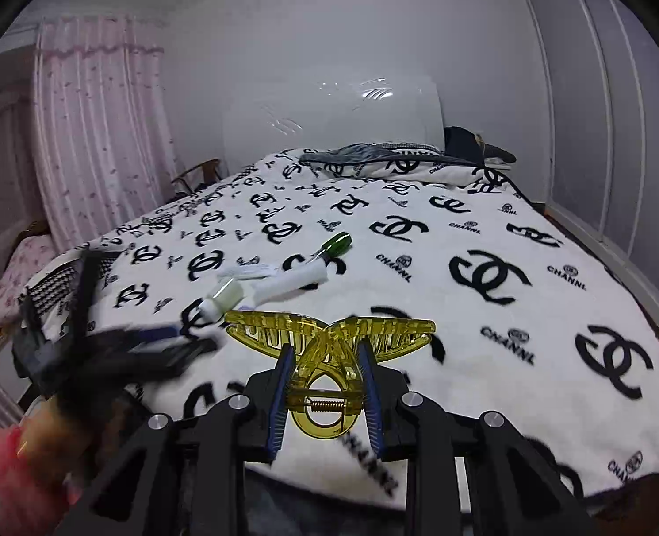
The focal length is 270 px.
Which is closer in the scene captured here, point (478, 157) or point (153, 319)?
point (153, 319)

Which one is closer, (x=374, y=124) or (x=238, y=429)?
(x=238, y=429)

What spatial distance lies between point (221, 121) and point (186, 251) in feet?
6.655

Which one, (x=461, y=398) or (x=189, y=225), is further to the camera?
(x=189, y=225)

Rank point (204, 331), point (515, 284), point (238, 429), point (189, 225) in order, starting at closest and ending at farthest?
1. point (238, 429)
2. point (515, 284)
3. point (204, 331)
4. point (189, 225)

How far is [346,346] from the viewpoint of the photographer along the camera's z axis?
0.120 metres

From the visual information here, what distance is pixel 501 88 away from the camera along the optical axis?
4.988ft

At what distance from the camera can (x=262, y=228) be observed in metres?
0.680

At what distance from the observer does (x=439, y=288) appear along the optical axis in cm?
32.7

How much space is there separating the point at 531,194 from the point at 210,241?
2.517m

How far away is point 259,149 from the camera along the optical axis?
2.084 metres

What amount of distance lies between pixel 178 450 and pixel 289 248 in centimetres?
46.5

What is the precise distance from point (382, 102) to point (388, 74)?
26.9 cm

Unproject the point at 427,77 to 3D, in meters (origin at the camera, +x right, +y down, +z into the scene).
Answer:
(0.758, -1.486, 1.625)

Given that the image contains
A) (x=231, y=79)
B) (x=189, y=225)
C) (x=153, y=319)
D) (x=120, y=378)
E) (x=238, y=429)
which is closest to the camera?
(x=238, y=429)

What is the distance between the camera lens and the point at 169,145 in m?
2.103

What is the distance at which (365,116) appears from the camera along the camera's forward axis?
181.0cm

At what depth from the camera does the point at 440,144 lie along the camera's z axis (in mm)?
1755

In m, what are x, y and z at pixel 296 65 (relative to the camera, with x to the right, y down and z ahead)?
(-0.266, -1.666, 1.770)

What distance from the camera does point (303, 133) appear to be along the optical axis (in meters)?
1.954

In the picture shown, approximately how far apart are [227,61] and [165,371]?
265.2 cm

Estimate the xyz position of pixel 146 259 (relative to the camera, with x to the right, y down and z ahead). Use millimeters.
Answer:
(-490, -29, 611)

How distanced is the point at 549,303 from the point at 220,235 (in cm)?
73.5
